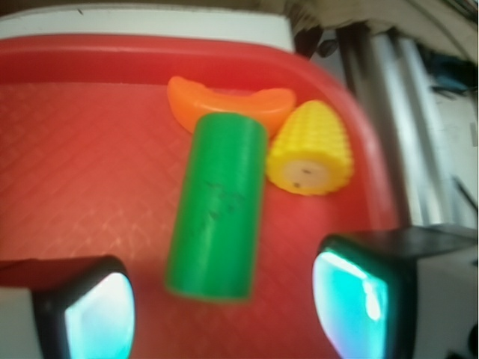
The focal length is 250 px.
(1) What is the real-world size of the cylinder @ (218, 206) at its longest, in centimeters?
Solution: Roughly 6.7 centimeters at its longest.
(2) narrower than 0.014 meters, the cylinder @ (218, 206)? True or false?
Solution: False
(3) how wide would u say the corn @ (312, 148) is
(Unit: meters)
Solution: The corn @ (312, 148): about 0.032 meters.
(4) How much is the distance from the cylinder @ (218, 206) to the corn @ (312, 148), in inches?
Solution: Roughly 1.6 inches in a straight line.
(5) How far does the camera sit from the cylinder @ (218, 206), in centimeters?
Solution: Looks like 8.3 centimeters.
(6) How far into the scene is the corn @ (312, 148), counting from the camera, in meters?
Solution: Approximately 0.090 meters.
